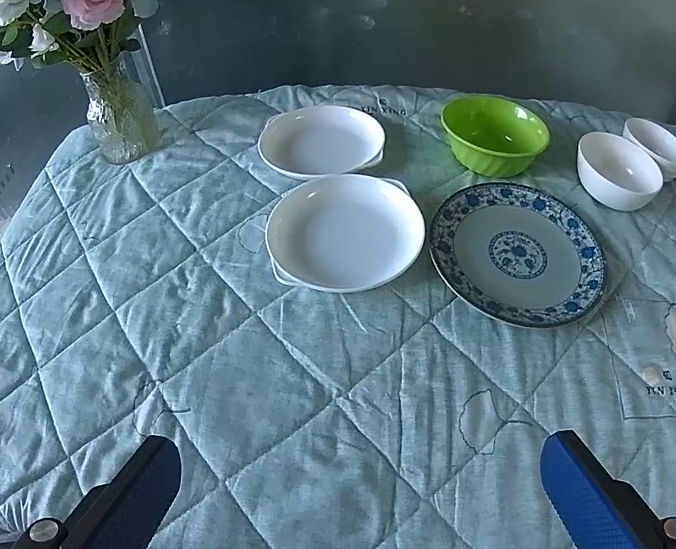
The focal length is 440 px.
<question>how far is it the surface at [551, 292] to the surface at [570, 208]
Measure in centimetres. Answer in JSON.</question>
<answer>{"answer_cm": 11.6}</answer>
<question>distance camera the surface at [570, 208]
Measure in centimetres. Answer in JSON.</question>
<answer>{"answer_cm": 42.1}</answer>
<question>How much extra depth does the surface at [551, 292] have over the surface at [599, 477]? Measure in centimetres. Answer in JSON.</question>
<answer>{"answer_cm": 29.2}</answer>
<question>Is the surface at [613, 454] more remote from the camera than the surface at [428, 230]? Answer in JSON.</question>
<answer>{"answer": false}</answer>
